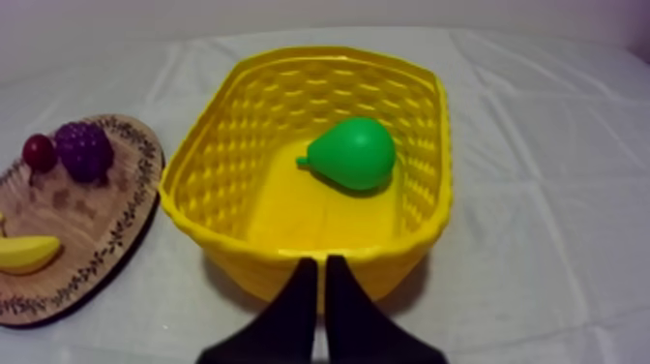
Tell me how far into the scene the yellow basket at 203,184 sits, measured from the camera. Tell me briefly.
The depth of the yellow basket at 203,184 is 26.6 cm.
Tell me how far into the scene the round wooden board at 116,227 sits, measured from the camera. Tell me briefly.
The depth of the round wooden board at 116,227 is 31.0 cm.
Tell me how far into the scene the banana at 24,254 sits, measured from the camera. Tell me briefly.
The depth of the banana at 24,254 is 26.5 cm.
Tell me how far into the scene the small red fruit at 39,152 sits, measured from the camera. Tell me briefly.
The depth of the small red fruit at 39,152 is 35.9 cm.
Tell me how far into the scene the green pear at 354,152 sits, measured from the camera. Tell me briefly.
The depth of the green pear at 354,152 is 32.1 cm.
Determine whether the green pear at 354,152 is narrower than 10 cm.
yes
